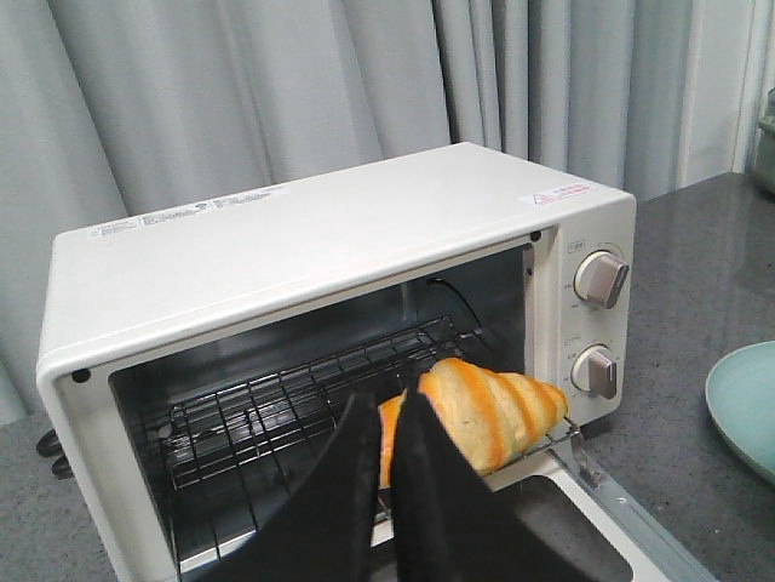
Depth to the bread located at (493,415), please. A rough figure will do.
338 millimeters.
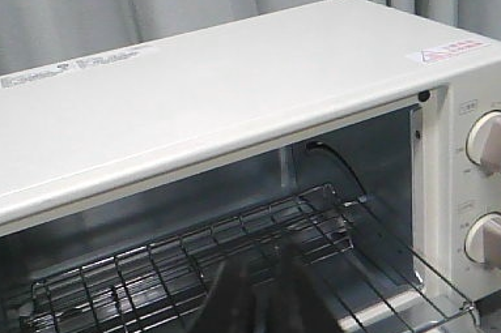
Depth to the oven located at (79,196), please. A rough figure will do.
296 millimeters.
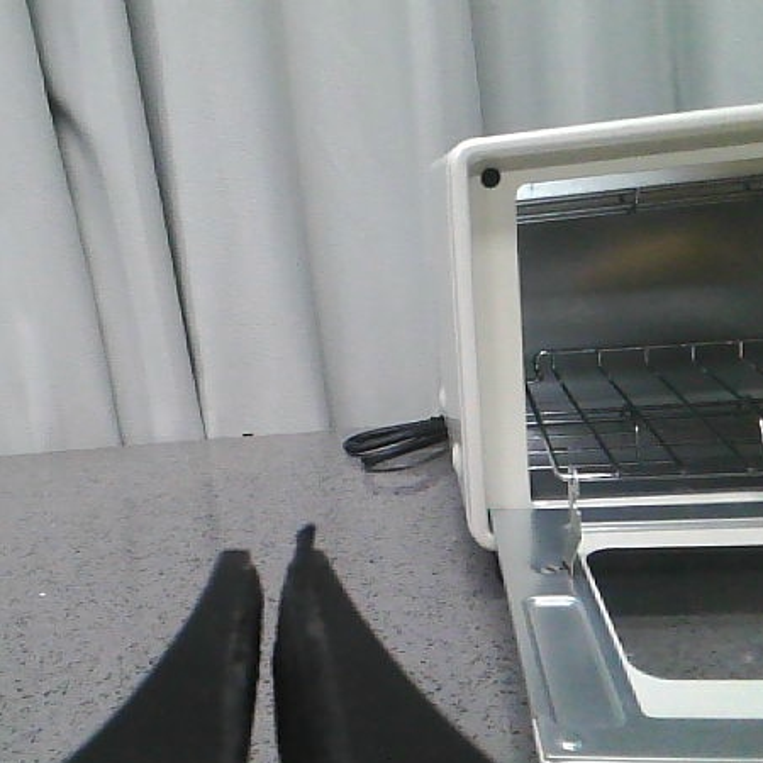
Depth to the oven located at (629,287), please. A rough figure will do.
477 millimeters.
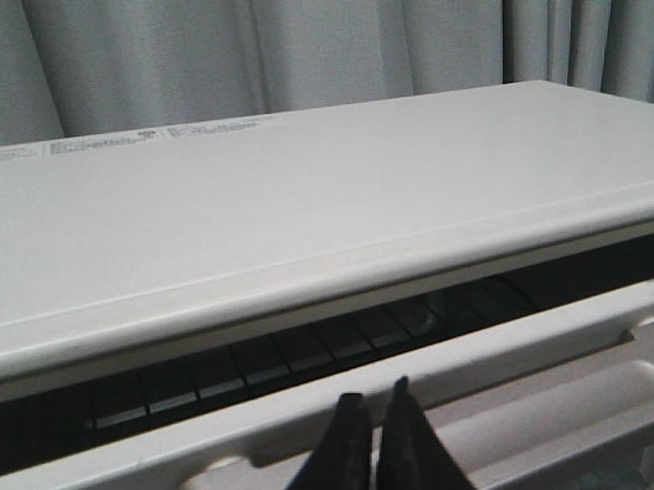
Depth to the oven located at (542,251), please. A rough figure will do.
198 millimeters.
